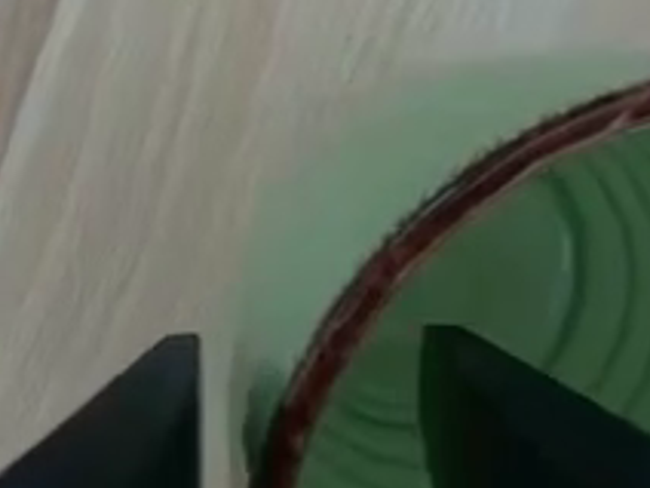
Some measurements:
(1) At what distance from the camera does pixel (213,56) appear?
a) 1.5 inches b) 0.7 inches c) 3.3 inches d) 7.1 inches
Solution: d
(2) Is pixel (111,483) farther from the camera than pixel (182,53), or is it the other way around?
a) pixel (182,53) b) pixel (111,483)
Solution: a
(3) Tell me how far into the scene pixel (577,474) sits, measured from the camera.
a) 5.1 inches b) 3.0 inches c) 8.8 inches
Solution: b
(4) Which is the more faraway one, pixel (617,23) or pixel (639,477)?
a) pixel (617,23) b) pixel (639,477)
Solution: a
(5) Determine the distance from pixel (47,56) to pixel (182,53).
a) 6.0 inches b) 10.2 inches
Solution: a
